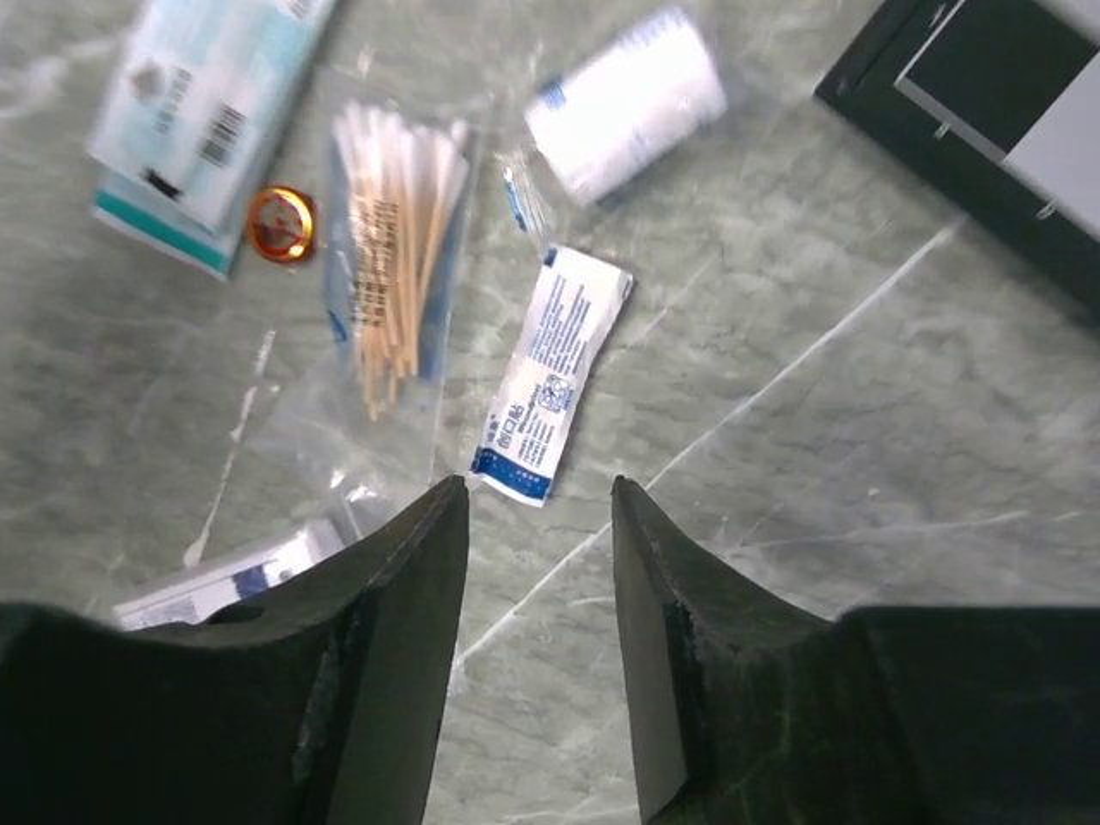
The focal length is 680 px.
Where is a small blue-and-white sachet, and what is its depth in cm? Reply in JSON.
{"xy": [550, 378], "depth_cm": 21.9}
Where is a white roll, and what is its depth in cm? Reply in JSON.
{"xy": [628, 103], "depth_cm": 18.4}
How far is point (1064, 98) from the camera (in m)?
0.175
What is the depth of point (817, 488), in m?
0.220
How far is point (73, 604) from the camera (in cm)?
27.5
